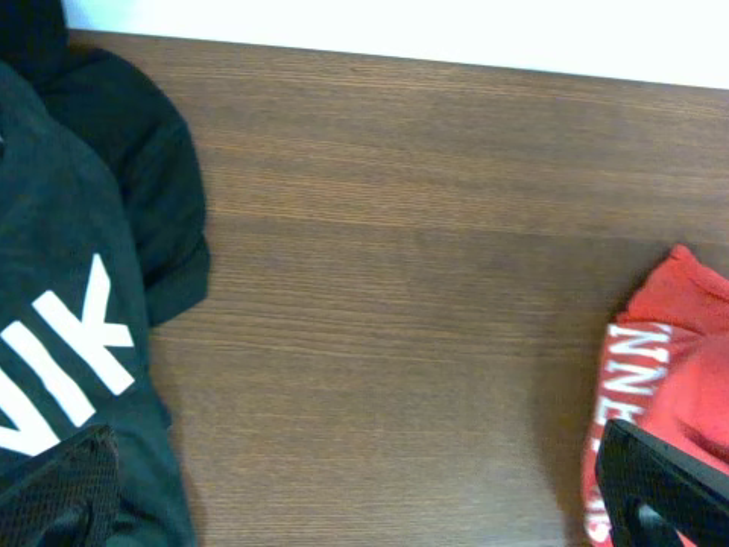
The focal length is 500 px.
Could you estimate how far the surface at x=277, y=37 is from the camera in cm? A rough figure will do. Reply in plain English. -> The picture puts the surface at x=277, y=37 at a depth of 41 cm.
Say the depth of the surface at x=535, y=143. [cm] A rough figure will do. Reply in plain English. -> Relative to the camera, the surface at x=535, y=143 sits at a depth of 42 cm.
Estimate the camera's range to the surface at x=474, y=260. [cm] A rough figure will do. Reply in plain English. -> The distance between the lens and the surface at x=474, y=260 is 40 cm.
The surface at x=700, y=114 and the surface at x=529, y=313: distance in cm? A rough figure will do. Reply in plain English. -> A straight line from the surface at x=700, y=114 to the surface at x=529, y=313 would be 25 cm long.
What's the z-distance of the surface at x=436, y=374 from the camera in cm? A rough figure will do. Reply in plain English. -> The distance from the camera to the surface at x=436, y=374 comes out to 38 cm.
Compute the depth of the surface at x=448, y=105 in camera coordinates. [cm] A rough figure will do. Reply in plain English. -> The picture puts the surface at x=448, y=105 at a depth of 42 cm.
